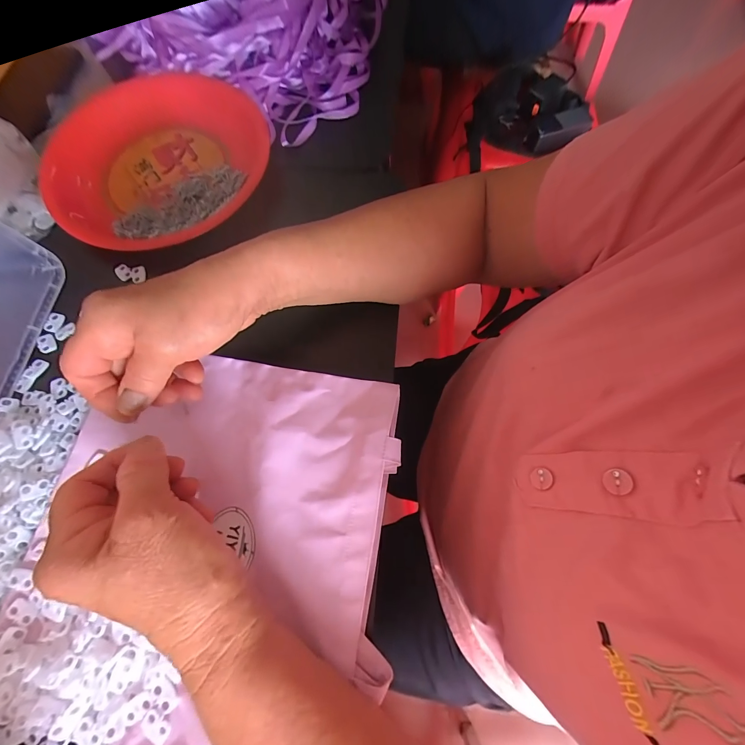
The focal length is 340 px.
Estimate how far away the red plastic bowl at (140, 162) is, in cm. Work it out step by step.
Opposite edges: (39, 162), (268, 162)
True size ≈ 24.4 cm
Size in pixels = 268 − 39 = 229 px
Distance = focal length × true size / size in pixels = 340 × 24.4 / 229 = 36.2 cm
